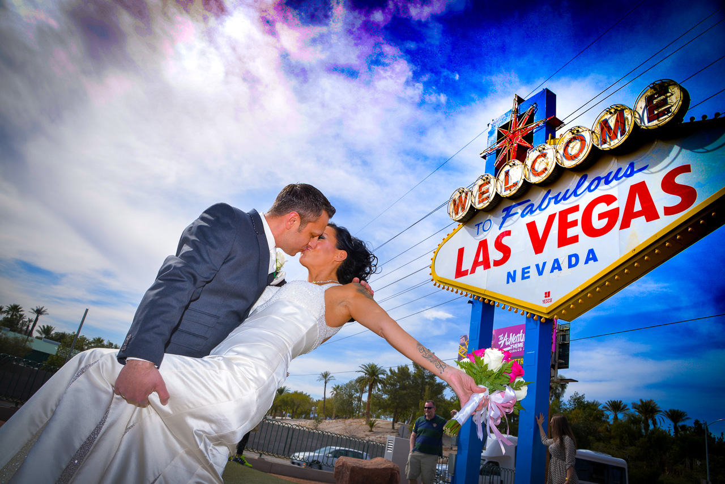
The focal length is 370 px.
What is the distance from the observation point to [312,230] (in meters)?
2.70

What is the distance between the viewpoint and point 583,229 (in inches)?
259

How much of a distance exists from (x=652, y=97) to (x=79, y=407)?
7.93m

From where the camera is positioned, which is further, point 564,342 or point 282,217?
point 564,342

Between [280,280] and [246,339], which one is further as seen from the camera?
[280,280]

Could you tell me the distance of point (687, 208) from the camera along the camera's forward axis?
5301mm

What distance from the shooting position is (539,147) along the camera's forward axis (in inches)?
312

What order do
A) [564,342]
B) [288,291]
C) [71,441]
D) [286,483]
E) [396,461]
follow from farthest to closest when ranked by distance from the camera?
[564,342] → [396,461] → [286,483] → [288,291] → [71,441]

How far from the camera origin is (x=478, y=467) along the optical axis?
7.27m

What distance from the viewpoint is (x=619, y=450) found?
120ft

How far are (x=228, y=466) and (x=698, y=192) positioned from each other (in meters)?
9.15

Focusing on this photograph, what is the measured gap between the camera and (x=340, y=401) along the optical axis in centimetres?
5669

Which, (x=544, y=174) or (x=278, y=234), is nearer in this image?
(x=278, y=234)

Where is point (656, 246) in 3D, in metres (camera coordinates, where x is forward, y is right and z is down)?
(5.50, 4.41, 0.07)

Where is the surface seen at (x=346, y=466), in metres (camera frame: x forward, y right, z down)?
(8.41, -0.37, 5.15)

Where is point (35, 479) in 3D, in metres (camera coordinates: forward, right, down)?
(1.47, -1.31, 0.95)

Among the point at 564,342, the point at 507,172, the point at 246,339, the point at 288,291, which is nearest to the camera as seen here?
the point at 246,339

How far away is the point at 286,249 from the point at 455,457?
8.22 metres

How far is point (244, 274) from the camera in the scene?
2.21 m

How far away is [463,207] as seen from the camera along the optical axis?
368 inches

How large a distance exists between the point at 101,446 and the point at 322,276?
2063mm

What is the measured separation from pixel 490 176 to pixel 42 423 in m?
9.05

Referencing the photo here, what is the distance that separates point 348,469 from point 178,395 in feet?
26.0
